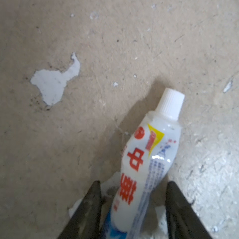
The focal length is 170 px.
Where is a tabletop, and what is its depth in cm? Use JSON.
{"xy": [233, 26], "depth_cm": 9.8}
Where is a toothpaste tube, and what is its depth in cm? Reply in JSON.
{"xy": [148, 156], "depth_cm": 8.1}
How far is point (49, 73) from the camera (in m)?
0.099
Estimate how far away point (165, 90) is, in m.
0.096
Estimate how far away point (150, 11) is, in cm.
9.8
